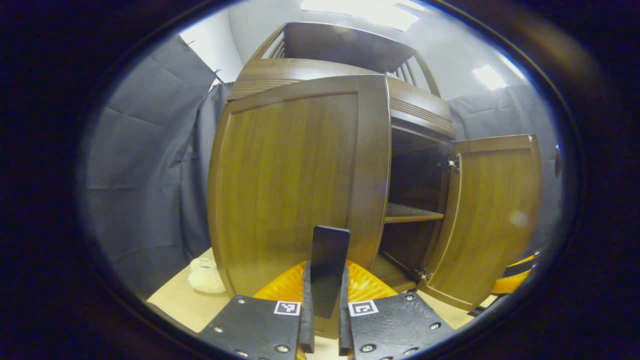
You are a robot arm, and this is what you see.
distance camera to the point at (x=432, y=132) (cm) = 32.2
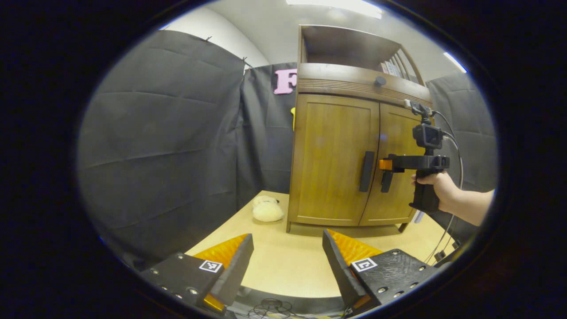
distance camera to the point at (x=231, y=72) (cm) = 109.9
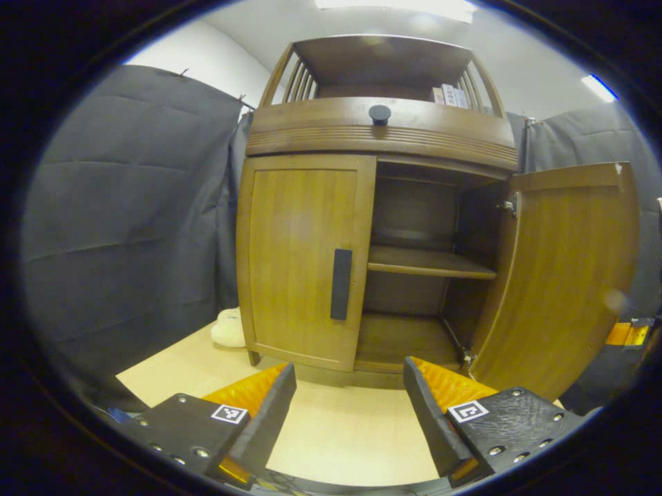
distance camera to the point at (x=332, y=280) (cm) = 41.8
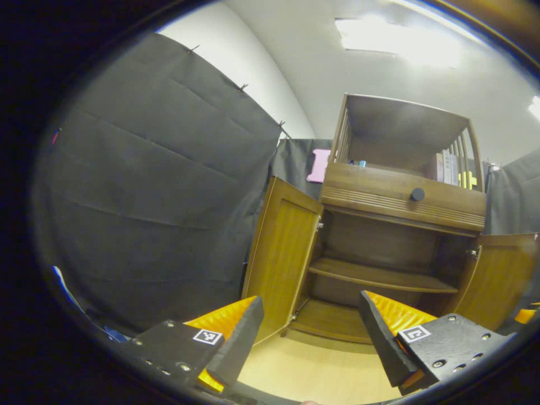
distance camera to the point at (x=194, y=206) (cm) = 106.7
